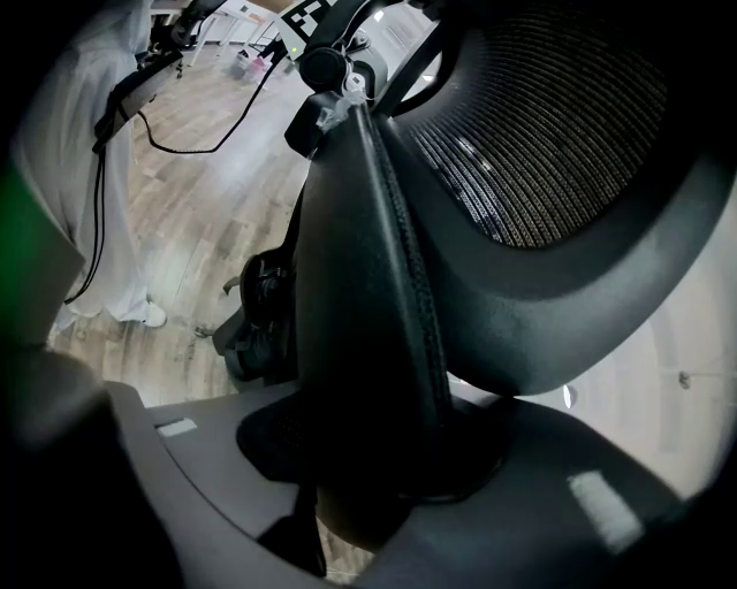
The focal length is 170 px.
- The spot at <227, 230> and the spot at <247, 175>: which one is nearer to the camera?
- the spot at <227, 230>
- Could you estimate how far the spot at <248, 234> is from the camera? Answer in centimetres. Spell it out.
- ninety-five centimetres
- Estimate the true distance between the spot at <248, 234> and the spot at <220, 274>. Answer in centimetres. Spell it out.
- thirty-three centimetres
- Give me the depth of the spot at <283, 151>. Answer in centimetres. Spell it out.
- one hundred thirty-nine centimetres
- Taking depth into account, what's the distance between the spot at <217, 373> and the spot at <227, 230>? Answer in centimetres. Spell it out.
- eighty centimetres
